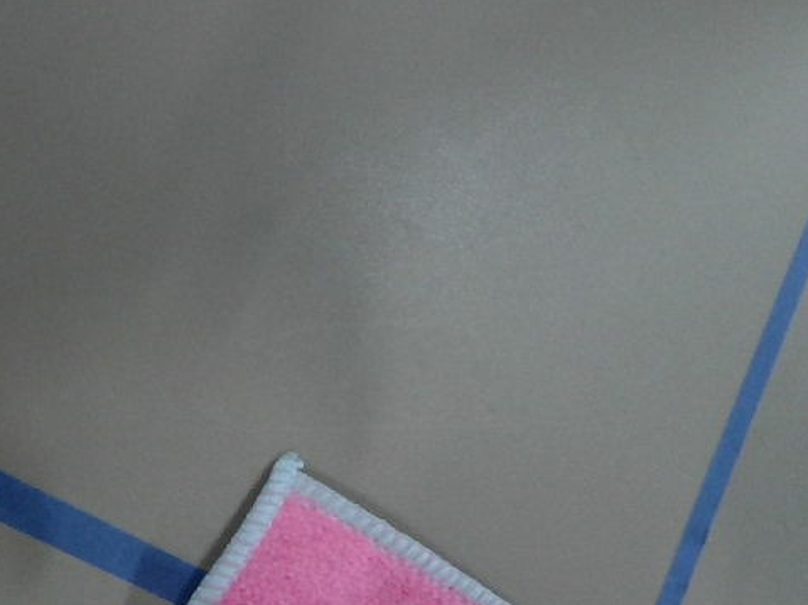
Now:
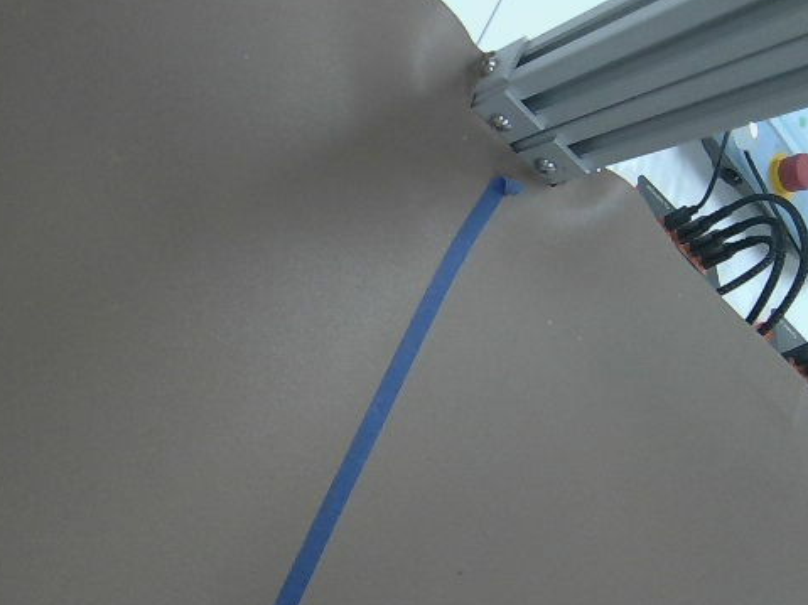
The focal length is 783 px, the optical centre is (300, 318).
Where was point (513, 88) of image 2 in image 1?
out of view
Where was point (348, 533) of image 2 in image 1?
out of view
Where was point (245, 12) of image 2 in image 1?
out of view
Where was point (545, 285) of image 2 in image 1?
out of view
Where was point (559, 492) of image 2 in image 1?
out of view
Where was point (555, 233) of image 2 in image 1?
out of view
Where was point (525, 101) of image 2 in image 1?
out of view
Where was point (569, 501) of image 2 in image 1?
out of view
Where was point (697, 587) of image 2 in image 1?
out of view
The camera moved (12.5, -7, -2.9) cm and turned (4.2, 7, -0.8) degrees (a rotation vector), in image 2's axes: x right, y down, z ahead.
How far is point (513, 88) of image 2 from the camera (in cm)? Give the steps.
In image 1: out of view, so can't triangulate
Depth by eye ≈ 34.5 cm
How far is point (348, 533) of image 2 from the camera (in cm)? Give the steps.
In image 1: out of view, so can't triangulate
Depth by eye ≈ 32.3 cm
